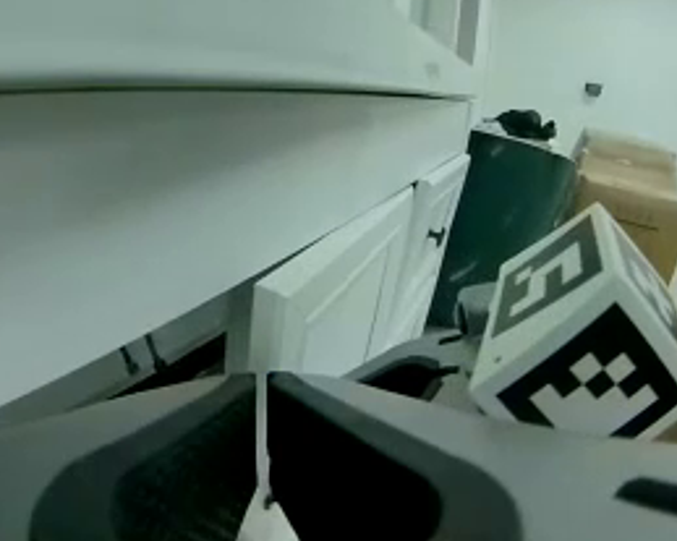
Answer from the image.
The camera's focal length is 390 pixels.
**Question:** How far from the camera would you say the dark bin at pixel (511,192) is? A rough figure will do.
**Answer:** The depth is 88 centimeters.

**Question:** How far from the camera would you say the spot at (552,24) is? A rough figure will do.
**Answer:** The depth is 344 centimeters.

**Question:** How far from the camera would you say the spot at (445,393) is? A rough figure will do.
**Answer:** The depth is 22 centimeters.

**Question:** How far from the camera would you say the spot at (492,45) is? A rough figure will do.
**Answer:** The depth is 370 centimeters.

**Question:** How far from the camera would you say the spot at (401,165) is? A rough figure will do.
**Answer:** The depth is 37 centimeters.

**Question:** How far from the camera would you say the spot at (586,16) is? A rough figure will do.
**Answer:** The depth is 330 centimeters.

